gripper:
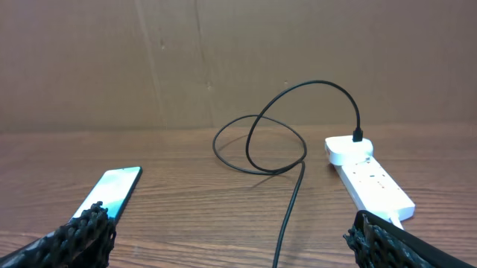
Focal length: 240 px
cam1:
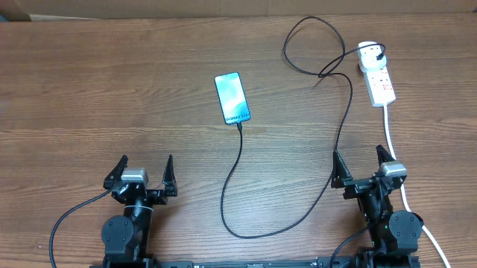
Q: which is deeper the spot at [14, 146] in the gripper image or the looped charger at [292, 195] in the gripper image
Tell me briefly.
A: the spot at [14, 146] in the gripper image
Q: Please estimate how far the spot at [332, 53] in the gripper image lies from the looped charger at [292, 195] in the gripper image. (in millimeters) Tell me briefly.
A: Looks like 338mm.
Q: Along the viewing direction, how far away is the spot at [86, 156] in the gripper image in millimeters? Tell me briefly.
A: Depth: 571mm.
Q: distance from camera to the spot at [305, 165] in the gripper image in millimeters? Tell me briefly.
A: I'd say 447mm.
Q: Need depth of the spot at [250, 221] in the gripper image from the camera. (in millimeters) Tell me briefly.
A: The depth is 338mm.
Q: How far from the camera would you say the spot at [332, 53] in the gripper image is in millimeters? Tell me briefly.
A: Looks like 532mm.
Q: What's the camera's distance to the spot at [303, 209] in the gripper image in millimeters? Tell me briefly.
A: The depth is 349mm.
